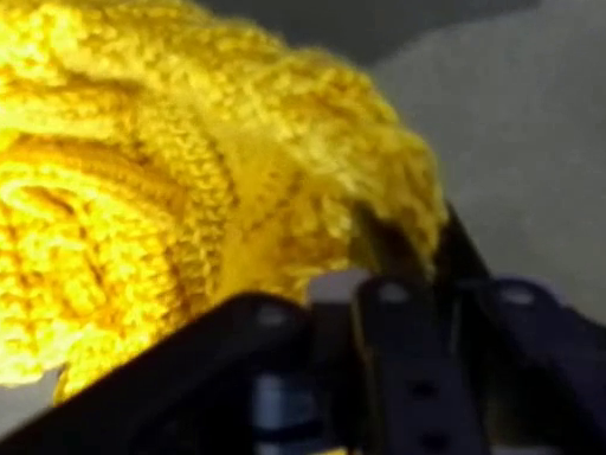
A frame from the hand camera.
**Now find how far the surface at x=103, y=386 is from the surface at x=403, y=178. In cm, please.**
approx. 7.2 cm

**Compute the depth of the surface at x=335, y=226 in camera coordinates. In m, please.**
approx. 0.159 m

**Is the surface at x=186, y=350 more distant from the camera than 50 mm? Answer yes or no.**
yes

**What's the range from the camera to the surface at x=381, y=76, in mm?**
approx. 300 mm

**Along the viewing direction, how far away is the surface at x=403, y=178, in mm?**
approx. 156 mm

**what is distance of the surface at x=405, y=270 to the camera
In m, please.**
approx. 0.140 m

